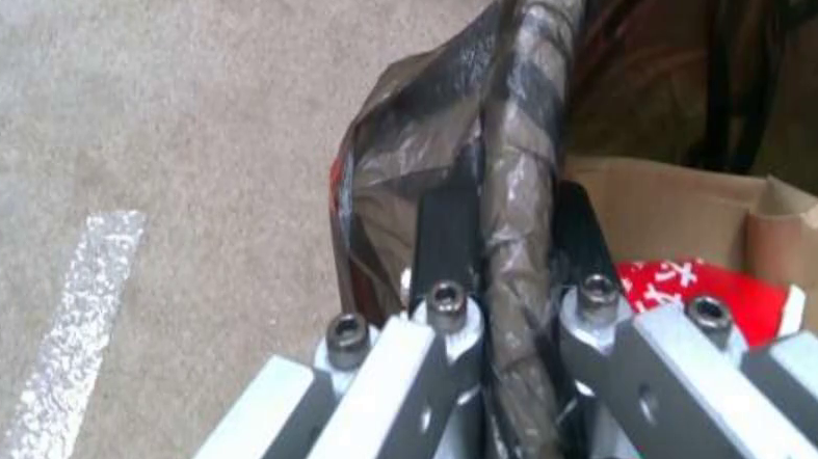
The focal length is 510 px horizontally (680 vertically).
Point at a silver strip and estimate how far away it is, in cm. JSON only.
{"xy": [56, 362], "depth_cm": 38.7}
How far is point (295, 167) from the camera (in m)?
0.48
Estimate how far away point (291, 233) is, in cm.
45.7
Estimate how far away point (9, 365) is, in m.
0.38
